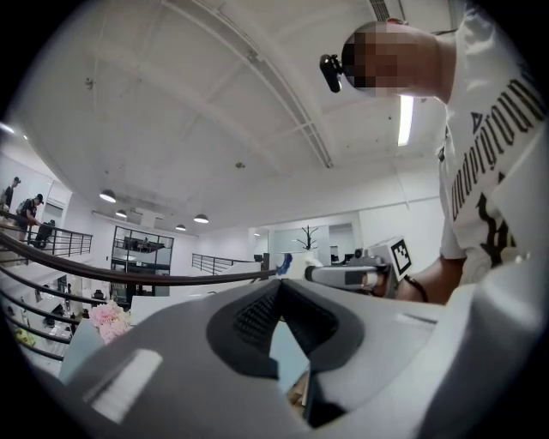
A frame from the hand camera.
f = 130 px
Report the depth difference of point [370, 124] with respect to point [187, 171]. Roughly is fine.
About -1.8 metres.
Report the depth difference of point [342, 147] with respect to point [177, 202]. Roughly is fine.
About -2.7 metres.
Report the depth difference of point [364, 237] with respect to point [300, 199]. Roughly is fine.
About -1.0 metres.
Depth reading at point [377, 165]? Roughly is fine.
About 2.4 metres.
